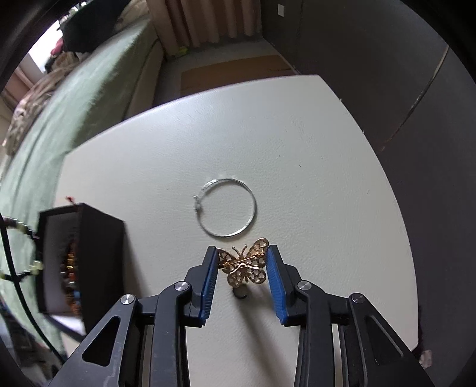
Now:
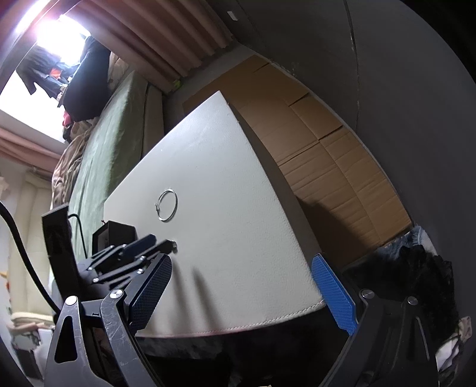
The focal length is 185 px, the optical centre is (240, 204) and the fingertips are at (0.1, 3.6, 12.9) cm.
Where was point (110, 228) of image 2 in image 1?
[83, 216]
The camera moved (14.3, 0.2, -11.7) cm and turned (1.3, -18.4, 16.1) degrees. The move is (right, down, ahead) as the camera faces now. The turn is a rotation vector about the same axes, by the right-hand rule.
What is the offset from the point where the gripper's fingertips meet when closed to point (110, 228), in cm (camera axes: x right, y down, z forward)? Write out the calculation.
In image 1: (83, 216)
Lens distortion: too large to triangulate
Depth ~ 25.9 cm
Right of the camera ~ -22.4 cm
Down from the camera ~ 4.1 cm
From the fingertips = (right, down, depth) - fingertips = (-22.4, 4.1, 25.9) - (0.1, 3.6, 12.9) = (-22.5, 0.5, 13.0) cm
Would closing now pinch that exact spot? no
